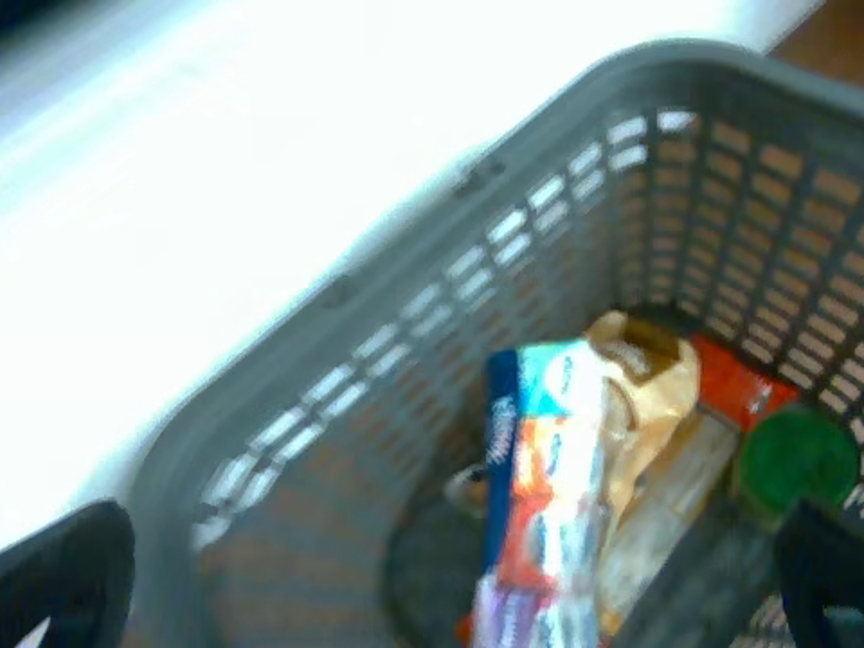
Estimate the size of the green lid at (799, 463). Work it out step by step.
Real size ≈ 7.5 cm
Opposite edges: (767, 512), (827, 422)
Size in the image = √((827 - 767)² + (512 - 422)²) = 108 px
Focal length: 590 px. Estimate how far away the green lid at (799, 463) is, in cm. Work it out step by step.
Depth = focal length · real size / size in the image = 590 · 7.5 / 108 = 41.0 cm
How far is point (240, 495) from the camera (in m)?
0.334
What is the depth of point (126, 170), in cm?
31.7
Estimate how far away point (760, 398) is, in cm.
46.1
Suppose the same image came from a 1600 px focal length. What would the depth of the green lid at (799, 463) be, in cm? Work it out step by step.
Depth = focal length · real size / size in the image = 1600 · 7.5 / 108 = 111.1 cm
